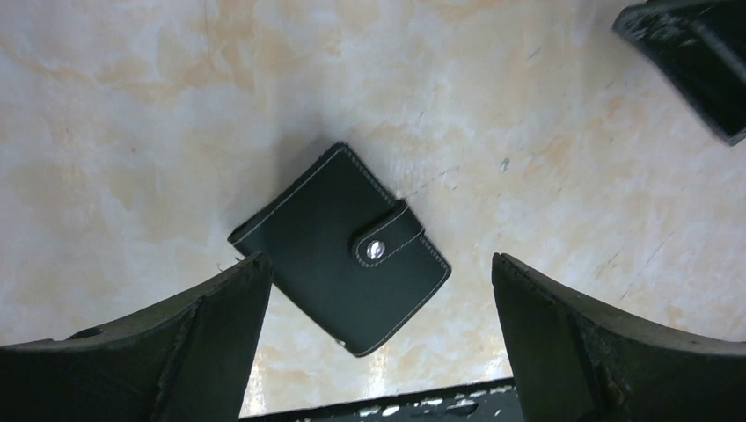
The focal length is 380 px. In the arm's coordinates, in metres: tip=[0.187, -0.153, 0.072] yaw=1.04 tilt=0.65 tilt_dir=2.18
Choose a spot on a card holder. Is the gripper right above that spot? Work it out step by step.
Card holder: at (361, 267)
Where the gripper would land: (351, 224)
Gap right in the image ≈ 0.004 m
Gap up in the image ≈ -0.025 m
Image right, in the arm's axes = (cos(yaw), sin(yaw)) = (cos(1.04), sin(1.04)) = (0.506, 0.862)
Image up, in the arm's axes = (-sin(yaw), cos(yaw)) = (-0.862, 0.506)
Move = gap right · image right + gap up · image up = 0.004 · (0.506, 0.862) + (-0.025) · (-0.862, 0.506) = (0.024, -0.009) m
Goal = tip + move = (0.187, -0.153) + (0.024, -0.009) = (0.211, -0.162) m
Distance to move = √(0.024² + (-0.009)²) = 0.026 m
Lined up (within 0.02 m)? 0.026 ≥ 0.02, so no
